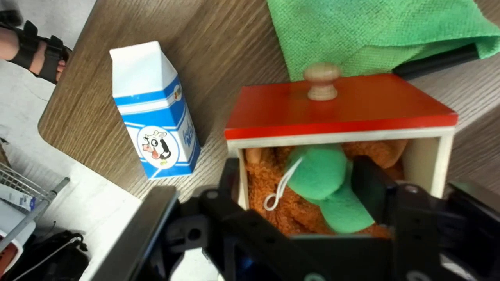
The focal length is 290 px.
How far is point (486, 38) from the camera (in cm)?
17.6
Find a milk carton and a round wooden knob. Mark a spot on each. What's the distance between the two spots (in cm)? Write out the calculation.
Milk carton: at (148, 95), depth ≈ 20.4 cm
Round wooden knob: at (322, 72), depth ≈ 16.9 cm
Offset across the image ≈ 11.5 cm
Depth offset = 20.4 - 16.9 = 3.5 cm
Straight-line distance = √(offset across the image² + depth offset²) = √(11.5² + 3.5²) = 12.0 cm
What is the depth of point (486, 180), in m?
0.255
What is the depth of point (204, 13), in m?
0.210
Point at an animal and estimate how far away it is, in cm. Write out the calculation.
Pixel: (157, 146)
Opposite edges: (142, 149), (166, 143)
Size in the image = √((166 - 142)² + (149 - 143)²) = 25 px
True size ≈ 2.0 cm
Distance = focal length · true size / size in the image = 290 · 2.0 / 25 = 23.2 cm
